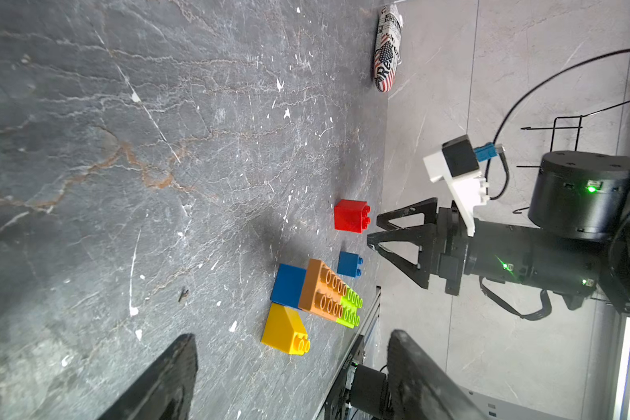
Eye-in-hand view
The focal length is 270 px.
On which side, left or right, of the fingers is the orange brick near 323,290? Right
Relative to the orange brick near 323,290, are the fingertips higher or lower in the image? Lower
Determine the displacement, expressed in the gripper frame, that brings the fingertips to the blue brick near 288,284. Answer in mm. Left by 2 millimetres, down by 84 millimetres, forward by 118 millimetres
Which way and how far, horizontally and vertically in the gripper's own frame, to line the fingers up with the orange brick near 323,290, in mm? Right by 25 millimetres, down by 66 millimetres
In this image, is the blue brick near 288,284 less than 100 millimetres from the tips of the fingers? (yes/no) No
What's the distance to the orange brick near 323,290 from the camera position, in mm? ~210 millimetres
